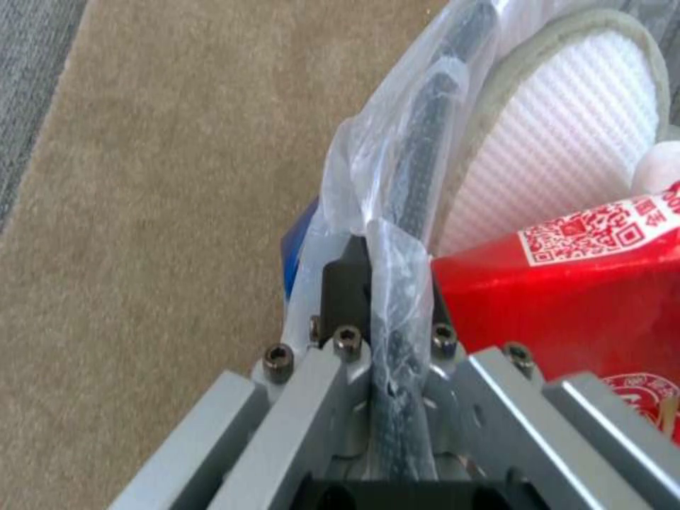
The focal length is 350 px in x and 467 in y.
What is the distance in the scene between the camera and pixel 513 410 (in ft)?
0.23

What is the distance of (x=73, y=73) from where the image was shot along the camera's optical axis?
0.43 meters

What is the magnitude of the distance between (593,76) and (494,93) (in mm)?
43

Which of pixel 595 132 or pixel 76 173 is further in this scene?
pixel 76 173

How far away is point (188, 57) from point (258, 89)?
102 mm

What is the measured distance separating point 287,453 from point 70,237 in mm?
434

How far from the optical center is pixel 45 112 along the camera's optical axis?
1.367ft

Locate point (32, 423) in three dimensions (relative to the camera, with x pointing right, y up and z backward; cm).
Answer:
(-29.8, -12.3, -33.3)

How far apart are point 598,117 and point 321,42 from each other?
0.51 metres

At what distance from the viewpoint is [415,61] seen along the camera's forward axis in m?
0.13

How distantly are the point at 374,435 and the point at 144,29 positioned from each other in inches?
22.14

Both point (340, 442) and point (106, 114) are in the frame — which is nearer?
point (340, 442)

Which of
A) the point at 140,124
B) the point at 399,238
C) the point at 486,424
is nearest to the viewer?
the point at 486,424

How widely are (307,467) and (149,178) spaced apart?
43.5cm

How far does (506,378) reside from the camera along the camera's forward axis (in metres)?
0.08

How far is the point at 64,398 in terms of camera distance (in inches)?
13.58

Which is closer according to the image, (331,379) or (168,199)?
(331,379)

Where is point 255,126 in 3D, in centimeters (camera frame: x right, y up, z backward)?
(-11.9, 14.0, -49.4)

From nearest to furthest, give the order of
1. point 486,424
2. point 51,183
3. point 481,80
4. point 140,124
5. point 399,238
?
point 486,424, point 399,238, point 481,80, point 51,183, point 140,124

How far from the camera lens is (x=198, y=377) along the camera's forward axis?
1.262 ft

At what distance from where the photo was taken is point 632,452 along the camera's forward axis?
6.5 centimetres

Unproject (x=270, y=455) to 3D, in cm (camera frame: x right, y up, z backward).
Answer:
(-1.3, -2.8, -6.5)

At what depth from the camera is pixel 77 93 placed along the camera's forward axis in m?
0.43
